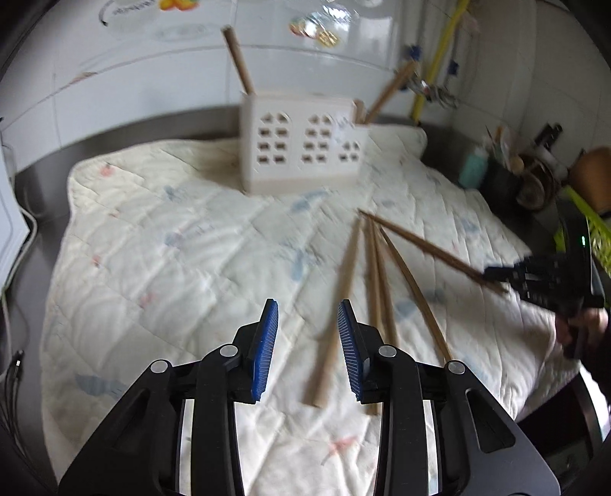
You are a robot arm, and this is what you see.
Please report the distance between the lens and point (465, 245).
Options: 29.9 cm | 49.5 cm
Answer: 29.9 cm
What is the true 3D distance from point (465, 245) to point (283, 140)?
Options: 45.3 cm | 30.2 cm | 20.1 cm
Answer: 30.2 cm
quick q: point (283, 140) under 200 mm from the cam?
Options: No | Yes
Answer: No
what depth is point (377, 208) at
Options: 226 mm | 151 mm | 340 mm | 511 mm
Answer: 340 mm
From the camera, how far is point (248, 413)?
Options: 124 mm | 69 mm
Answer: 124 mm
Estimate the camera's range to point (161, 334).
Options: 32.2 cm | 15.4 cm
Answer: 15.4 cm
